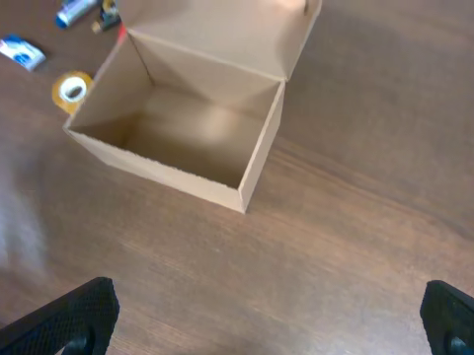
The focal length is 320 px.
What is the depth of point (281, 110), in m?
0.40
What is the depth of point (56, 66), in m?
0.46
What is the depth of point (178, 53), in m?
0.36
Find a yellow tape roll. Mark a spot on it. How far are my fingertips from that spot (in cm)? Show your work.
Where the fingertips would meet: pixel (269, 293), depth ≈ 9.5 cm
Yellow tape roll: pixel (70, 88), depth ≈ 43.2 cm
Ahead = object depth - fingertip depth = 43.2 - 9.5 = 33.7 cm
Right of the fingertips ≈ -27.1 cm
Down from the fingertips ≈ -15.5 cm
Total distance = sqrt(ahead^2 + right^2 + down^2) = sqrt(33.7^2 + (-27.1)^2 + (-15.5)^2) = 45.9 cm
